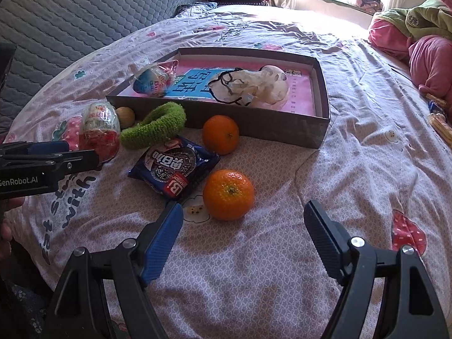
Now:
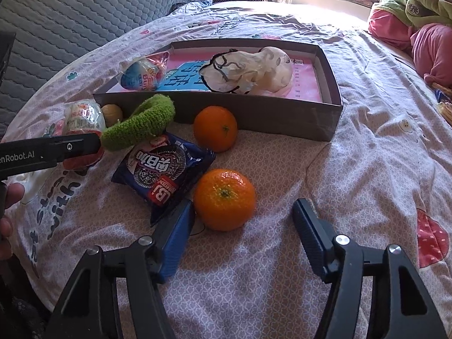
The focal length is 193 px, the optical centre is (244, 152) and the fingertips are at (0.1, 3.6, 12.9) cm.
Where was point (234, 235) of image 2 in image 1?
[234, 223]
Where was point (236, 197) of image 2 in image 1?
[240, 194]
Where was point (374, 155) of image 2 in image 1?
[357, 162]
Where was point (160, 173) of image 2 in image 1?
[174, 171]
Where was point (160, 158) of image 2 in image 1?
[174, 158]
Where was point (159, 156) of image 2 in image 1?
[173, 156]
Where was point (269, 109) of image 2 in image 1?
[267, 120]
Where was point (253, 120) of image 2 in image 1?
[253, 128]
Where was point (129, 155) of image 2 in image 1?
[146, 154]
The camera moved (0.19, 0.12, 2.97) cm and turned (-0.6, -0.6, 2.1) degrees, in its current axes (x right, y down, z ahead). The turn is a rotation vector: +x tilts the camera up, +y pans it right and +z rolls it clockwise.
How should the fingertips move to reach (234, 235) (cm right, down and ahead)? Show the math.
In image 1: (234, 223)
Lens distortion: too large to triangulate
Depth by eye ≈ 11.5 cm
Right of the camera ≈ -0.6 cm
Down from the camera ≈ 5.3 cm
Offset = (right, down, depth) − fingertips = (-0.6, 5.3, 11.5) − (0.1, 3.6, 12.9) = (-0.7, 1.7, -1.4) cm
Would closing now pinch that exact spot? maybe
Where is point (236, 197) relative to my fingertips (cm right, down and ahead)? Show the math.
In image 1: (240, 194)
Lens distortion: small
Without the rotation = (240, 194) rotated by (0.6, 0.6, -2.1) degrees = (244, 192)
Shift in x = 244 − 236 = 8 px, too small to triangulate
Depth by eye ≈ 10.8 cm
Right of the camera = (x − centre x) × depth / focal length = (236 − 244) × 10.8 / 193 = -0.4 cm
Down from the camera = (y − centre y) × depth / focal length = (197 − 152) × 10.8 / 193 = 2.5 cm
Offset = (right, down, depth) − fingertips = (-0.4, 2.5, 10.8) − (0.1, 3.6, 12.9) = (-0.5, -1.1, -2.1) cm
Would closing now pinch that exact spot? maybe
